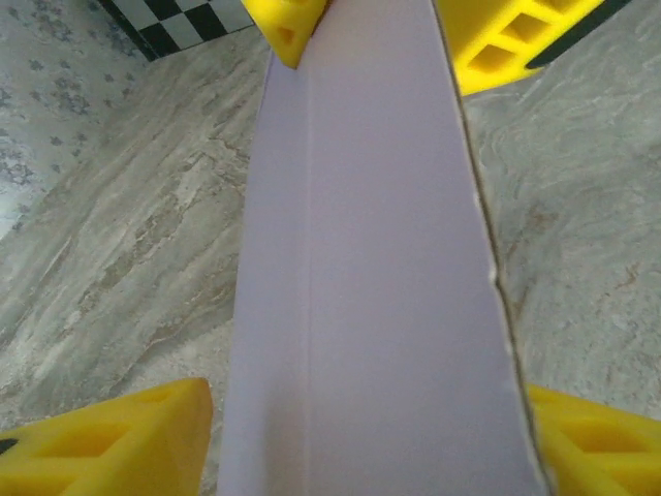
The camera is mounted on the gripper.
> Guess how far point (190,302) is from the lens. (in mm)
280 mm.
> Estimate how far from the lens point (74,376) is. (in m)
0.286 m.
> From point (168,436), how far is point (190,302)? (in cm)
21.9 cm.
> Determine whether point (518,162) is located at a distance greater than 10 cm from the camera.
Yes.
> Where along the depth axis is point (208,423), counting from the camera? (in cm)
9.2 cm.
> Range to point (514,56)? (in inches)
4.2 in.
